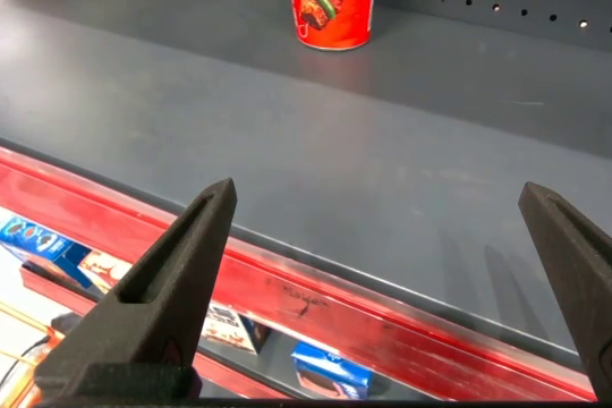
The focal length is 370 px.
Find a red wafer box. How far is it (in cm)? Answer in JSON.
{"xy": [331, 20], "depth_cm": 32.4}
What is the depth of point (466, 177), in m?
0.239
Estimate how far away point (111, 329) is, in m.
0.068
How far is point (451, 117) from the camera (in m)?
0.281
